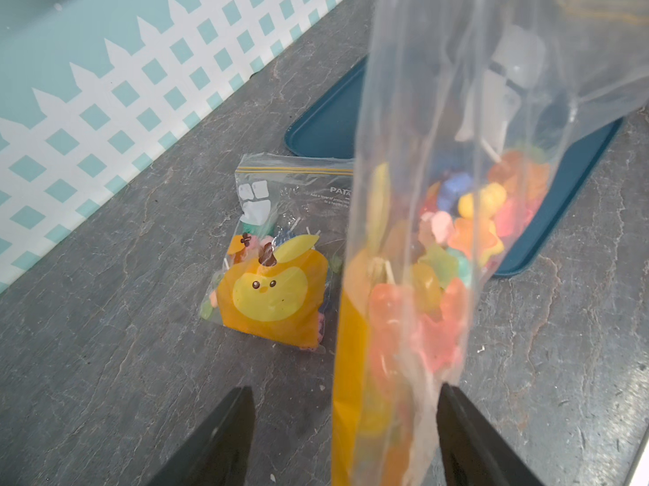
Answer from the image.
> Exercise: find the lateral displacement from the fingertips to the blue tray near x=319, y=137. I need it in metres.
Left 0.04 metres.
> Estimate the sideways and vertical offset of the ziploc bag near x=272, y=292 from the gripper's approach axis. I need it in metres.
Left 0.07 metres, down 0.10 metres.
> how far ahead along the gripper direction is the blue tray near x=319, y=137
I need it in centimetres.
Roughly 42 centimetres.
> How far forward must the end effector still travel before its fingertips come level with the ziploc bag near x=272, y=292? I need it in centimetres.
Roughly 19 centimetres.
